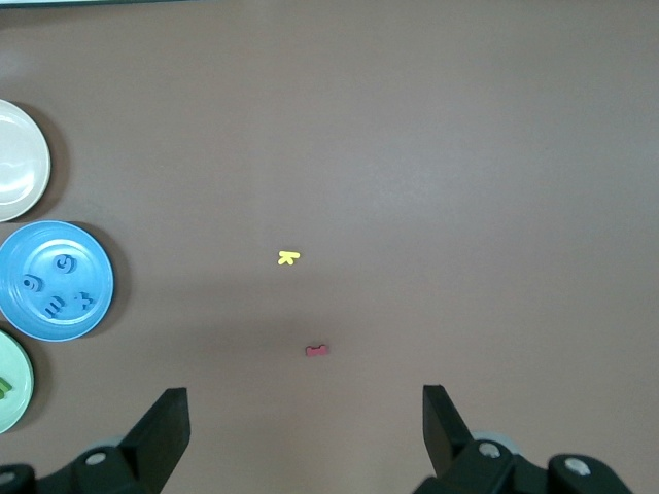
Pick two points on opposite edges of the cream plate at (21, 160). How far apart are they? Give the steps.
Physical size ≈ 15.7 cm
Edges: (25, 113), (25, 212)
Size in the image = 212 − 113 = 99 px
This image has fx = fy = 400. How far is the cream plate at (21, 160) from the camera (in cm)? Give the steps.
Distance from the camera = focal length × physical size ÷ size in the image = 400 × 15.7 ÷ 99 = 63.4 cm
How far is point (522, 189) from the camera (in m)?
0.640
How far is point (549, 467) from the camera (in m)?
0.098
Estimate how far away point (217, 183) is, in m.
0.649
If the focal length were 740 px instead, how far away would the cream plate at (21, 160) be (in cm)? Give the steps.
Distance from the camera = focal length × physical size ÷ size in the image = 740 × 15.7 ÷ 99 = 117.4 cm
